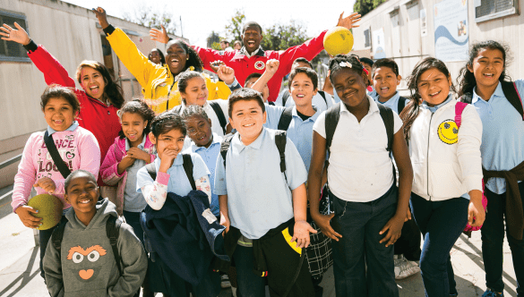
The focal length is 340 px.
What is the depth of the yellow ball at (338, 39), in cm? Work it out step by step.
Edge pixels: (323, 41), (353, 41)
True size ≈ 29.0 cm
Size in pixels = 353 − 323 = 30 px
Distance = focal length × true size / size in pixels = 340 × 29.0 / 30 = 328.7 cm
